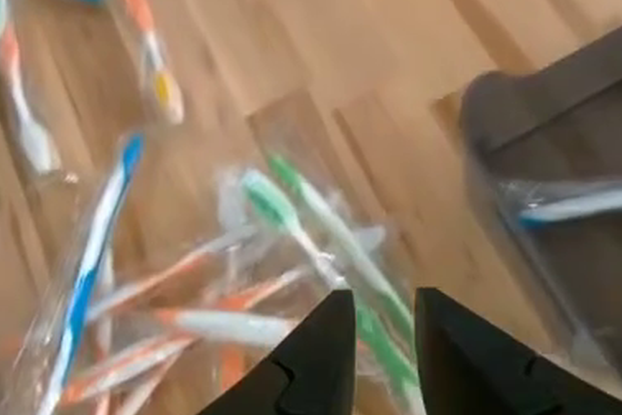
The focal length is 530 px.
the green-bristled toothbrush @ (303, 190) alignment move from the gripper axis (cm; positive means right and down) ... (-2.9, 2.3)
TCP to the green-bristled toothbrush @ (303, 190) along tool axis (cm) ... 14.7
